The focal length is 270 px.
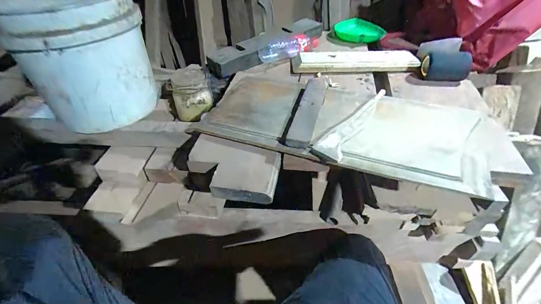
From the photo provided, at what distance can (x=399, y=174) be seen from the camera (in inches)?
19.20

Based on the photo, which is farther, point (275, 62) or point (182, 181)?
point (275, 62)

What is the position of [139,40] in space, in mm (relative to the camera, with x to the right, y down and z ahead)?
(-325, -278, 675)

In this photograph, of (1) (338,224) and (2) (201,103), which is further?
(2) (201,103)

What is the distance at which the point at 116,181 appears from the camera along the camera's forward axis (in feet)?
2.291

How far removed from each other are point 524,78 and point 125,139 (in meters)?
1.153

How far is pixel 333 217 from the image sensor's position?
2.176ft

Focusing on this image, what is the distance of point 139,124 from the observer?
2.345 feet

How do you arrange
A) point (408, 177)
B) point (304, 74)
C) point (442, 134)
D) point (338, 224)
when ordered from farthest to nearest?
point (304, 74) > point (338, 224) > point (442, 134) > point (408, 177)

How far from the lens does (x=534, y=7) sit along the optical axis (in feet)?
2.232

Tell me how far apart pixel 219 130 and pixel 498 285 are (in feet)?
3.402

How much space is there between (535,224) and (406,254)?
18.77 inches

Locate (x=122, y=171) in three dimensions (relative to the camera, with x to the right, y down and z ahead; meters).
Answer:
(-0.375, 0.050, 0.687)

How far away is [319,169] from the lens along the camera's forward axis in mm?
560

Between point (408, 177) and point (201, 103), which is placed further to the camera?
point (201, 103)

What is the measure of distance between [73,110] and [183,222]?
0.382 metres

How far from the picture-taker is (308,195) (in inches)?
28.86

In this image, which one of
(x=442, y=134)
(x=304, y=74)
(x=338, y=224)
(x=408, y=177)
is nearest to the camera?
(x=408, y=177)

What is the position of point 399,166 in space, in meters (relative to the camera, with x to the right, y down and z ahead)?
(0.232, 0.026, 0.487)

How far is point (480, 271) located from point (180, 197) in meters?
0.998

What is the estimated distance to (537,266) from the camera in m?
0.879

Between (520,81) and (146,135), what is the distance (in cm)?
108.8

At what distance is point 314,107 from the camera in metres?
0.602
